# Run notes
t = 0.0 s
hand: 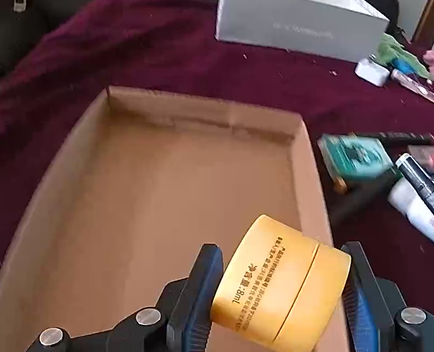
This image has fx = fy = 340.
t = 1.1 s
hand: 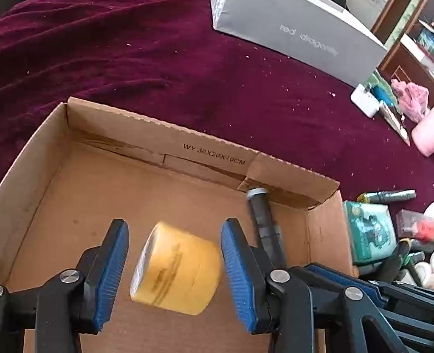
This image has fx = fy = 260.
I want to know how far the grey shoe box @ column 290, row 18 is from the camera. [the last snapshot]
That's 29.7 cm.
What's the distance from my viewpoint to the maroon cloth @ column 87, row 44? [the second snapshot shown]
It's roughly 20.9 cm from the lens.
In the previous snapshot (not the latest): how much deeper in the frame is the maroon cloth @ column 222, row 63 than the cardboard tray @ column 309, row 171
The maroon cloth @ column 222, row 63 is farther by 17.6 cm.
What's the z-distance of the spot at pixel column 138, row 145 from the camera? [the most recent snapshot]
Depth: 15.4 cm.
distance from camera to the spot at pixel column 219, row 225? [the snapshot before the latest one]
Estimated at 25.2 cm.
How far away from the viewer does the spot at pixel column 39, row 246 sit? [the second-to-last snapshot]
I'd say 20.8 cm.
